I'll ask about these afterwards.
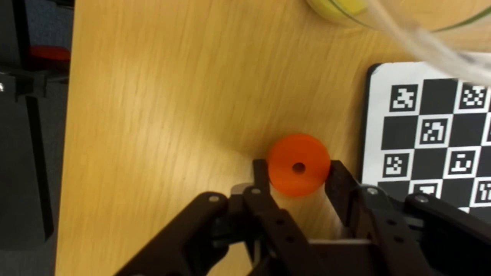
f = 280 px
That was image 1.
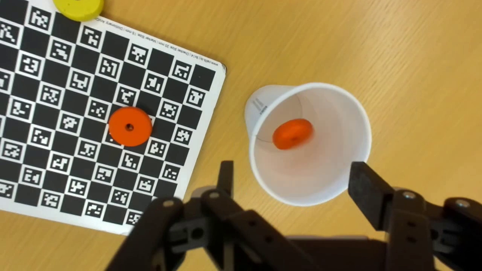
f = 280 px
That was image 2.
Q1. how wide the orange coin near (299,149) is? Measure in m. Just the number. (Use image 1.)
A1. 0.035

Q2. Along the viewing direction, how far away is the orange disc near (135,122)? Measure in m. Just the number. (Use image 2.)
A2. 0.251

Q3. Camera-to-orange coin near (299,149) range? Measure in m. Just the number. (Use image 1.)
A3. 0.154

